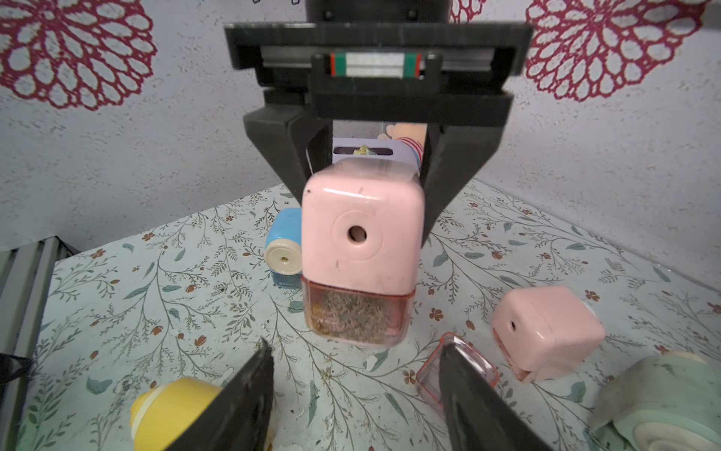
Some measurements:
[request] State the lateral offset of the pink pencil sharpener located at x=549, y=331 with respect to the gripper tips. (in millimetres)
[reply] right by 159
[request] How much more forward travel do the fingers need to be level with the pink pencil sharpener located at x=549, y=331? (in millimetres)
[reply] 89
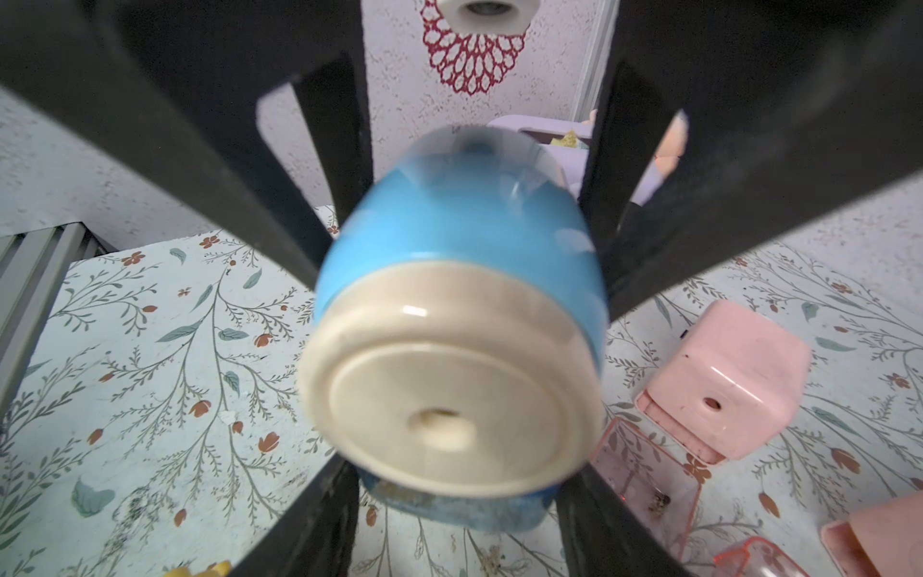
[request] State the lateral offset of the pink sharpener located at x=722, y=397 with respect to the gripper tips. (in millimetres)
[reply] right by 138
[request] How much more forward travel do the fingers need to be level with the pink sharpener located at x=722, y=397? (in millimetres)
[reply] 64
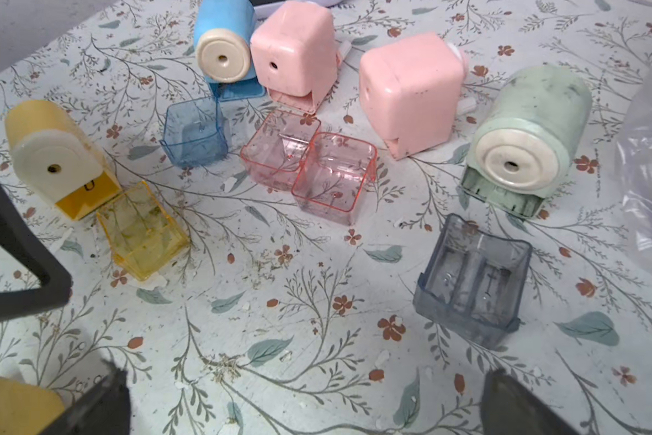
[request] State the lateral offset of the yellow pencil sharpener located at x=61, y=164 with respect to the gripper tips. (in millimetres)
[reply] left by 190
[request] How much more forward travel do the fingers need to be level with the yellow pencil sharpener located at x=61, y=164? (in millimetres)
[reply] 194
